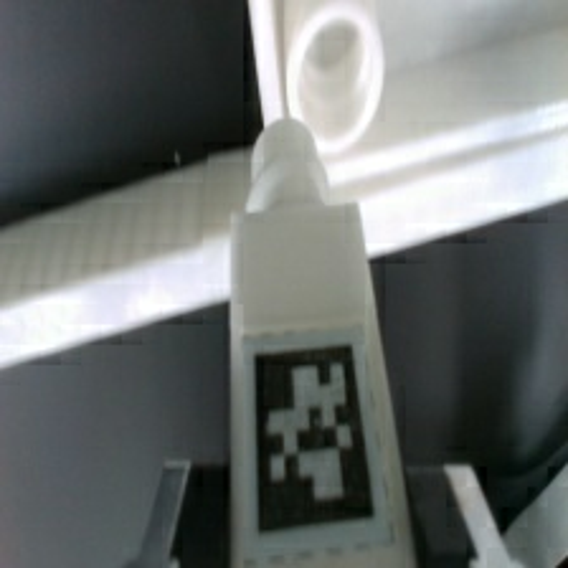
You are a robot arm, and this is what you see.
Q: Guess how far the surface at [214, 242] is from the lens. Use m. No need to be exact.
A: 0.16 meters
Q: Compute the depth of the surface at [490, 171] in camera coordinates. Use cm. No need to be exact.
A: 16 centimeters
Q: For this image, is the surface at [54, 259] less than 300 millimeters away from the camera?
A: yes
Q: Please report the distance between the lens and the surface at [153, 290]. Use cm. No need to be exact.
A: 17 centimeters
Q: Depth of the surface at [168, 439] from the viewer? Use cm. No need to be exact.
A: 28 centimeters
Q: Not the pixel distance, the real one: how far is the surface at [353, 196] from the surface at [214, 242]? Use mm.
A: 57 millimeters
